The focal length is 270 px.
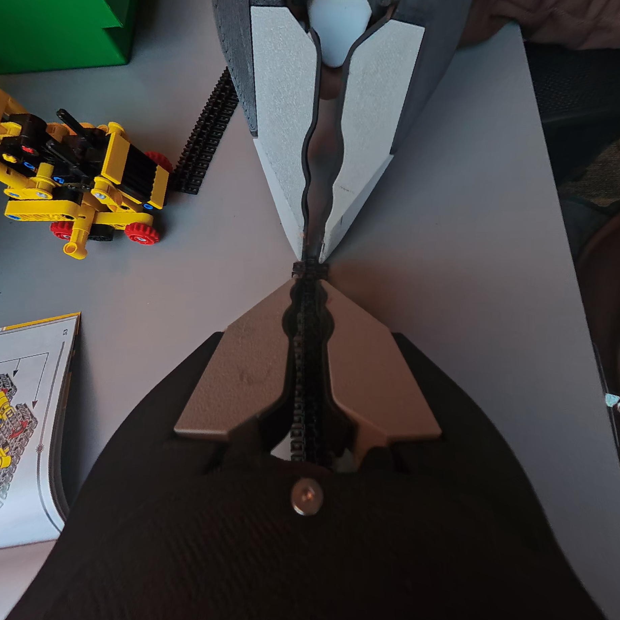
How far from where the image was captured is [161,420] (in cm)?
6.7

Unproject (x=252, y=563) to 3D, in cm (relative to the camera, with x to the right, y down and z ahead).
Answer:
(-0.9, 3.9, 4.3)

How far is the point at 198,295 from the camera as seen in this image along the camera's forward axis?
0.164 meters

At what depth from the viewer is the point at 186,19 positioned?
0.688 ft

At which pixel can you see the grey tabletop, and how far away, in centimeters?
(442,263), 15.5 centimeters

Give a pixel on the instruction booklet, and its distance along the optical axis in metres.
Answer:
[18, 421], 0.142 metres

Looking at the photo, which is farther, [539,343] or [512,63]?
[512,63]

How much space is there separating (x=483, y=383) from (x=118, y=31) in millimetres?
333

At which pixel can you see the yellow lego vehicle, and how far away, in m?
[81, 183], 0.133 m

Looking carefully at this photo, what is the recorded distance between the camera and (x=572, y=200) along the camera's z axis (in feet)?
0.877

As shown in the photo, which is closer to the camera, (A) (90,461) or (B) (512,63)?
(A) (90,461)

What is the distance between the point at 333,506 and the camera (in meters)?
0.049

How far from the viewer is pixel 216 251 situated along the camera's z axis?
16.9 centimetres

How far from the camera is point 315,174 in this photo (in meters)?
0.173

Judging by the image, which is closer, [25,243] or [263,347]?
[263,347]

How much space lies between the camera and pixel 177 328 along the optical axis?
16.0 cm

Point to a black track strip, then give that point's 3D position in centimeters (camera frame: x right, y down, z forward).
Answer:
(307, 386), at (-0.1, 4.1, 14.7)

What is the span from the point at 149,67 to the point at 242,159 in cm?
11.5

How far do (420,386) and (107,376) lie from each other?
0.557ft

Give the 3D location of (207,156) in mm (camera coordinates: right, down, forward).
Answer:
(-70, -104, 183)

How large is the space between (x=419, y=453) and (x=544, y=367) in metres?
0.124
